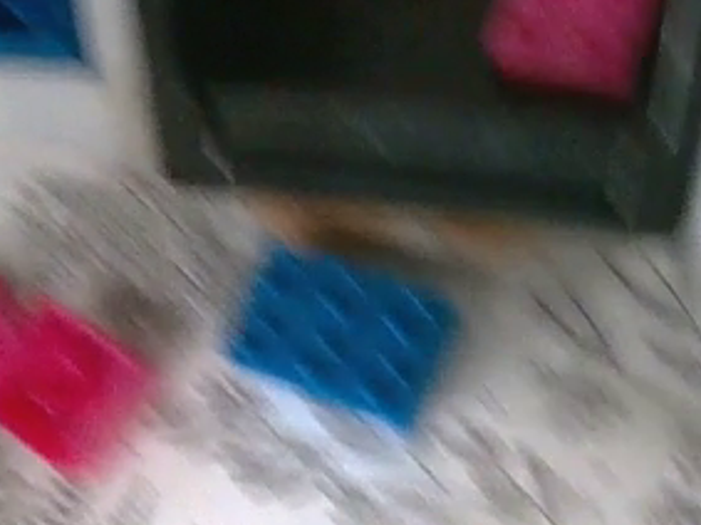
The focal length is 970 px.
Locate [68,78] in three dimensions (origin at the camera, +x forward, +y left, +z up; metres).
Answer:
(0.227, 0.067, 0.044)

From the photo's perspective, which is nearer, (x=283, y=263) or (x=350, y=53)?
(x=283, y=263)

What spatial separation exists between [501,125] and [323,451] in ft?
0.296

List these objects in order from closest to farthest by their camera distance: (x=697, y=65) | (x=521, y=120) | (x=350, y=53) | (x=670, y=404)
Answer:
(x=697, y=65) → (x=521, y=120) → (x=670, y=404) → (x=350, y=53)

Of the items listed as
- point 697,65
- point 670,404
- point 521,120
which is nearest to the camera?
point 697,65

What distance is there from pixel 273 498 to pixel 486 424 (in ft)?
0.179

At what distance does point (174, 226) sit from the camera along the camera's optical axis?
0.261 meters

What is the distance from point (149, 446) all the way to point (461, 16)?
0.137 meters

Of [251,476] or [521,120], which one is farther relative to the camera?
[251,476]

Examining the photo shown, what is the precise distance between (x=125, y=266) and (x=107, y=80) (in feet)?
0.199

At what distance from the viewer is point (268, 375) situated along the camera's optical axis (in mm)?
222

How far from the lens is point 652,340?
22.4cm

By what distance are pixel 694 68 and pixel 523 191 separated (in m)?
0.044

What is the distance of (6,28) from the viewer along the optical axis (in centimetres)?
24.2

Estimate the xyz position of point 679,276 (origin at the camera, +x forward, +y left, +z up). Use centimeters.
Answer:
(22.7, -7.7, -0.3)

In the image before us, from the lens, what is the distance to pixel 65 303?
0.262 m

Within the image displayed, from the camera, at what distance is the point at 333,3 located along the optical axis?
0.263 m

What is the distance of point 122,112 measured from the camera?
22.0 centimetres

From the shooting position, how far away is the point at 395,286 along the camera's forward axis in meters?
0.221

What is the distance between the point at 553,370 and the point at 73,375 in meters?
0.114

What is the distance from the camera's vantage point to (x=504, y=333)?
0.233 m

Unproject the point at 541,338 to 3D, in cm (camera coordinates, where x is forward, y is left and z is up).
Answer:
(23.0, -4.5, -1.8)

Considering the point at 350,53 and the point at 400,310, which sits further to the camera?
the point at 350,53
